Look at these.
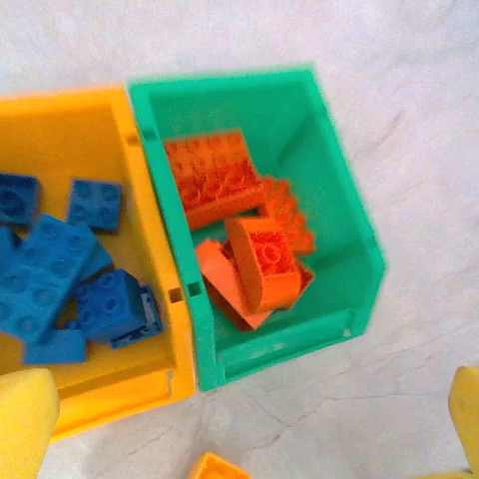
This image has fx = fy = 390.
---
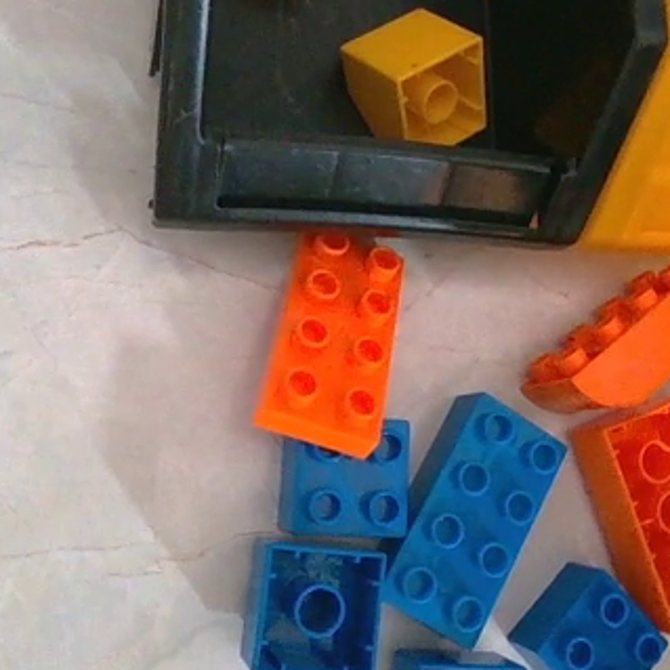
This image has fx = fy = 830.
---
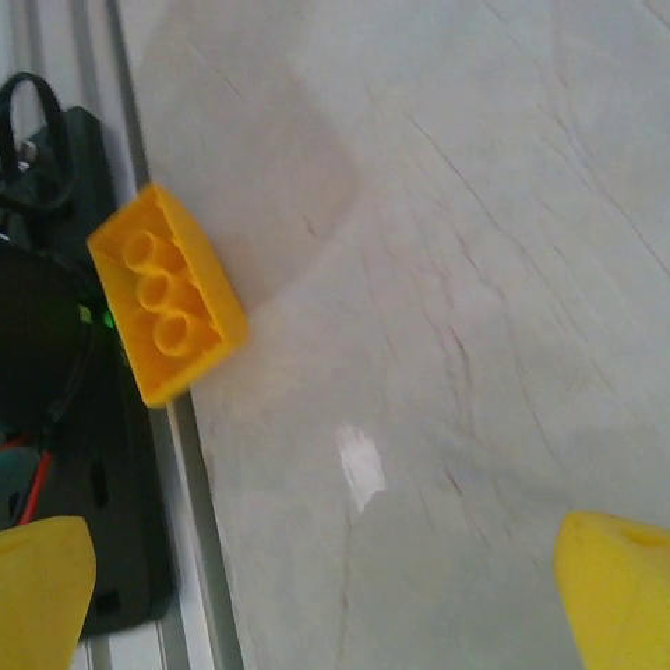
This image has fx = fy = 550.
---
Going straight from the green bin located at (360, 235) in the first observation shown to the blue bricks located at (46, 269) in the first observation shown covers 17.9 centimetres.
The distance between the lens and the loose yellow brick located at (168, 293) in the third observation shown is 16.1 centimetres.
